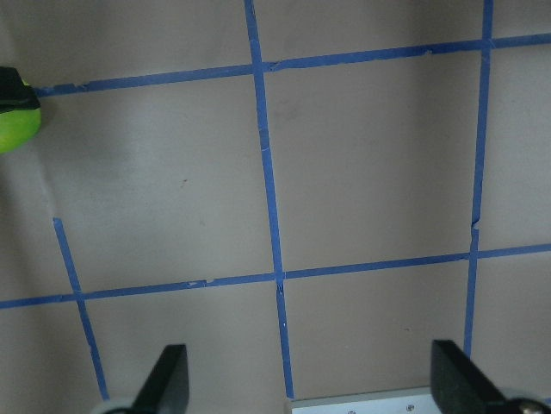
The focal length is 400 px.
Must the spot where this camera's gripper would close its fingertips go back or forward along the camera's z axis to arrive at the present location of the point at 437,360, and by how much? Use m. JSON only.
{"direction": "back", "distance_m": 0.021}

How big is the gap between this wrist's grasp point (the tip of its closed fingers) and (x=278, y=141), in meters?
0.30

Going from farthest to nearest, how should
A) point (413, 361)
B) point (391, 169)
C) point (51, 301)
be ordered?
point (413, 361) > point (51, 301) > point (391, 169)

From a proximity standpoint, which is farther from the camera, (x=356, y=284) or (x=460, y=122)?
(x=356, y=284)

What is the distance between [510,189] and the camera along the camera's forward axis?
46.1 cm

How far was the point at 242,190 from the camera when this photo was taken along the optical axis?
0.45 m

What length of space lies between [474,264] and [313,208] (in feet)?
0.70

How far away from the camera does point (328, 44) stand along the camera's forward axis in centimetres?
40.5

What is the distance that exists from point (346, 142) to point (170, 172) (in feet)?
0.64

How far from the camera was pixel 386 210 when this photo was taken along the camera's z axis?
0.46m

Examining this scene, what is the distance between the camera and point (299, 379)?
1.764ft

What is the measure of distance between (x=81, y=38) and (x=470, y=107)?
1.338ft

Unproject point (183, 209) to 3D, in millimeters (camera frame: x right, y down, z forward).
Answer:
(-107, 2, 457)

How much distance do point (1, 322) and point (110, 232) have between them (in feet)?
0.64

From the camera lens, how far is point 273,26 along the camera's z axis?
1.306 feet

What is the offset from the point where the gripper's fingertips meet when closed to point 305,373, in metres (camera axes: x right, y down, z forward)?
(0.025, 0.164, 0.375)

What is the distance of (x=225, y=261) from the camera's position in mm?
479

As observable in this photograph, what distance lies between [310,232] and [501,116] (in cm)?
24.4

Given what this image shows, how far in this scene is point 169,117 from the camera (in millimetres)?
424

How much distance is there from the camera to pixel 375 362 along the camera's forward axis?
0.53m

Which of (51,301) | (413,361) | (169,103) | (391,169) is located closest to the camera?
(169,103)

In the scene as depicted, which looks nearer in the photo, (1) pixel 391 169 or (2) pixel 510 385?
(1) pixel 391 169

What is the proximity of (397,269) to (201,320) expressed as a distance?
251 millimetres

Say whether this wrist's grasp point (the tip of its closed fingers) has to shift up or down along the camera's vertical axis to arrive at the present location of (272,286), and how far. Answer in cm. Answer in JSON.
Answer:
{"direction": "down", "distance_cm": 4.0}

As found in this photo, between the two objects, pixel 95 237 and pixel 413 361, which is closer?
pixel 95 237

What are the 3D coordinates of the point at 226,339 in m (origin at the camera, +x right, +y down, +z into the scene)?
(-0.065, 0.170, 0.514)

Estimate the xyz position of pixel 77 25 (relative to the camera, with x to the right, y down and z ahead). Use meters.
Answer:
(-0.197, -0.179, 0.393)
